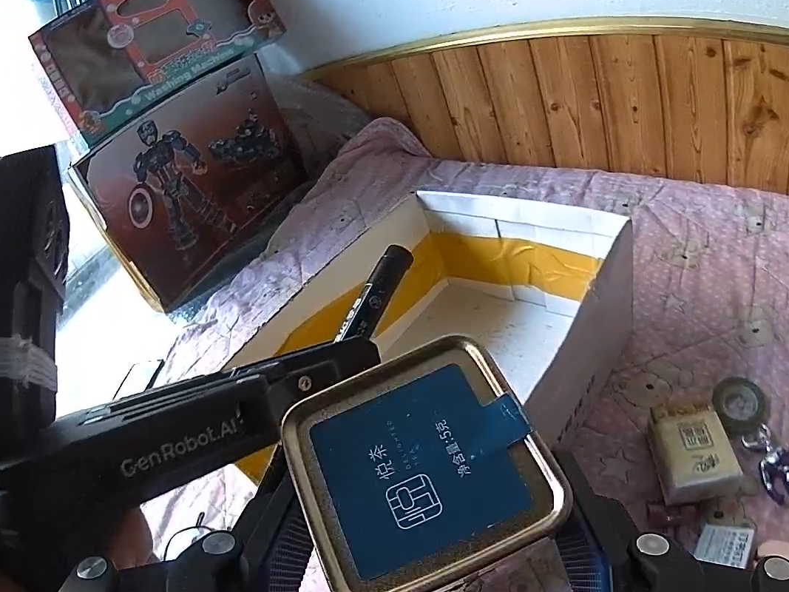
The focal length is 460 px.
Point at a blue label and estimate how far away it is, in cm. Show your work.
Pixel: (417, 468)
Edge pixels: (335, 507), (527, 421)
Apparent size = sqrt((527 - 335)**2 + (507 - 421)**2) = 210 px
Actual size ~ 4.0 cm
Distance = focal length * actual size / apparent size = 460 * 4.0 / 210 = 8.8 cm
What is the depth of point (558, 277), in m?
0.40
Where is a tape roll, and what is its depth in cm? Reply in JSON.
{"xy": [741, 404], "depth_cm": 29.8}
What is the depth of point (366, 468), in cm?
8.3
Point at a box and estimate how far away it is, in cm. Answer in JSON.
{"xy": [191, 187], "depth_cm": 72.2}
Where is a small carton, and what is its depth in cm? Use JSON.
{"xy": [692, 451], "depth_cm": 26.2}
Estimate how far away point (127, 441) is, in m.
0.08
